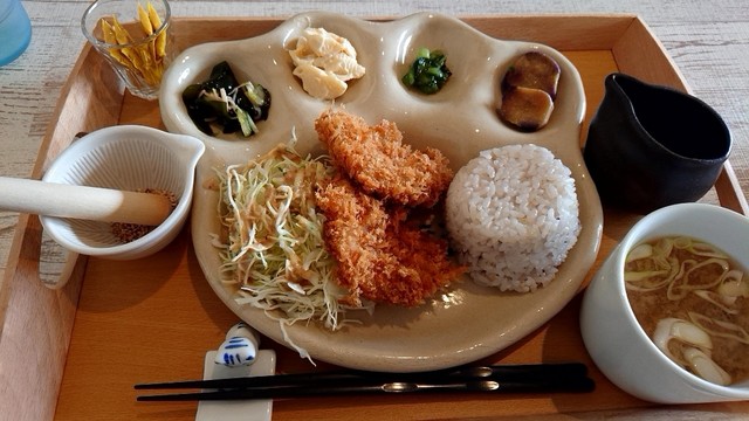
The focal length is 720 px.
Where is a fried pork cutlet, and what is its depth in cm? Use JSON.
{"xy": [380, 249], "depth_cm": 37.5}
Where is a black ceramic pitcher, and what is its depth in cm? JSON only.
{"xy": [653, 145], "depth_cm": 35.8}
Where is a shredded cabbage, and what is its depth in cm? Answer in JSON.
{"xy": [280, 239], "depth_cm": 37.7}
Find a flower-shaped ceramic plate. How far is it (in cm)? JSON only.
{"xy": [423, 125], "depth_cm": 42.8}
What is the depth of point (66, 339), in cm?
36.6
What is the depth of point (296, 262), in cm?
37.5
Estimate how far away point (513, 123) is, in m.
0.427
